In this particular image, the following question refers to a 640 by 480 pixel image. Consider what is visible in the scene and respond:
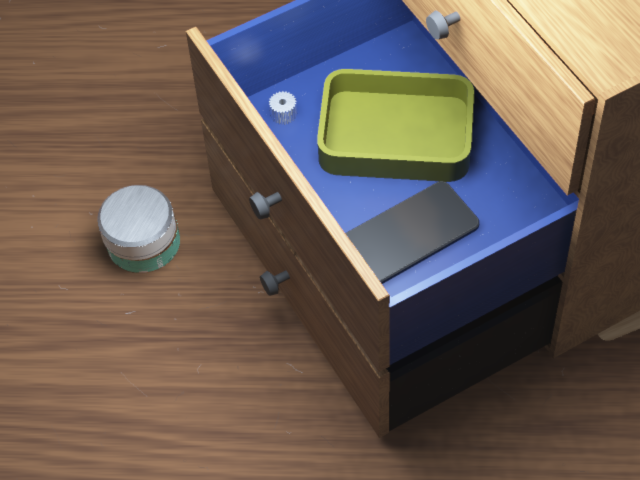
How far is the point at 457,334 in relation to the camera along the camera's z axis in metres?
1.58

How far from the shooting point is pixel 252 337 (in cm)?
160.0

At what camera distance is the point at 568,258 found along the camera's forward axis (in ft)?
4.64

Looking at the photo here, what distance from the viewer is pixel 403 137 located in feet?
5.08

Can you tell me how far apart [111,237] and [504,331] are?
448 mm

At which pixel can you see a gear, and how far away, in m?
(283, 108), 1.552 m

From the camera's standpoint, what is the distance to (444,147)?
1.54 m

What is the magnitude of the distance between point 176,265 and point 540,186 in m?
0.43

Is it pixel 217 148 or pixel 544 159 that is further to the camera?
pixel 217 148

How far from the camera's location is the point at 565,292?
1.46 m

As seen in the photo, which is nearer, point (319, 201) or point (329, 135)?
point (319, 201)

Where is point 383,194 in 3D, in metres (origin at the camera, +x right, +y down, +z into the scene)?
(0.067, -0.048, 1.510)

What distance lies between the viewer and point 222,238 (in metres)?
1.68

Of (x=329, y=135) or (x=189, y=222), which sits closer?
(x=329, y=135)

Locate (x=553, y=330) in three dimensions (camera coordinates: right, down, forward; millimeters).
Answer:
(249, 97, 1535)

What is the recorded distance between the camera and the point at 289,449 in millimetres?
1523

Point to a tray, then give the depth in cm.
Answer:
(396, 125), 155.7 cm

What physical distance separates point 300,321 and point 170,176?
0.851 feet

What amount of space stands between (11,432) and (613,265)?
26.05 inches
